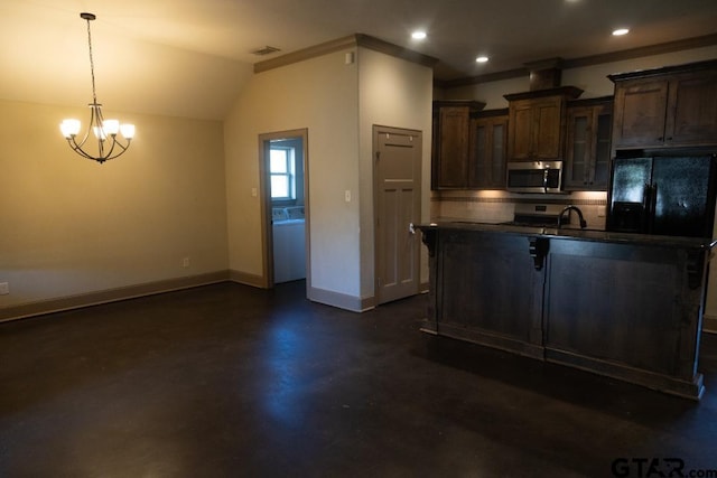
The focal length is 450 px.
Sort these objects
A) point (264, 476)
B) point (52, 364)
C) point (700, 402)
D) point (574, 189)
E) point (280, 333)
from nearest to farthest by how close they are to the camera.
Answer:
point (264, 476) → point (700, 402) → point (52, 364) → point (280, 333) → point (574, 189)

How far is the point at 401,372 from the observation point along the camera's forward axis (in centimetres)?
345

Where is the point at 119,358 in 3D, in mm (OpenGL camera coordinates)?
(-1991, -998, -3748)

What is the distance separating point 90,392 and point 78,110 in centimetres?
346

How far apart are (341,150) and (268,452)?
10.8ft

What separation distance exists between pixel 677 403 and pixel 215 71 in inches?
219

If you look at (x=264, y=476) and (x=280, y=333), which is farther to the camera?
(x=280, y=333)

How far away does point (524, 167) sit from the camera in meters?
5.62

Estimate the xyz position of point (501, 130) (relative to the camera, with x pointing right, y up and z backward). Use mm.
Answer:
(1896, 1442, -5977)

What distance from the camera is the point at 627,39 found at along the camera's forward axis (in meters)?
4.77

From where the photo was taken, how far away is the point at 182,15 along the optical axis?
393 centimetres

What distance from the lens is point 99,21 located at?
163 inches

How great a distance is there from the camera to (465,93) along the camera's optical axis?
655 cm

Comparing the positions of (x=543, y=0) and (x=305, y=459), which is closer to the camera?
(x=305, y=459)

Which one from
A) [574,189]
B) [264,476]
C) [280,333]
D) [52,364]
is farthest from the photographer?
[574,189]

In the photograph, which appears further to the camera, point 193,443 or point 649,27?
point 649,27

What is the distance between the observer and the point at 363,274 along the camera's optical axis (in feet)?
16.4

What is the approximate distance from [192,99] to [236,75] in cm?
65

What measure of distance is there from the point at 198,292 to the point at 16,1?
3603mm

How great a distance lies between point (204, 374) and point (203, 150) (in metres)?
3.76

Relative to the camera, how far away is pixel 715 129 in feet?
13.7

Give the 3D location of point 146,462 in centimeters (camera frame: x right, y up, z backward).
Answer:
(-111, -117, -235)

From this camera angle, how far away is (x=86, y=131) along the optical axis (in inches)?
205
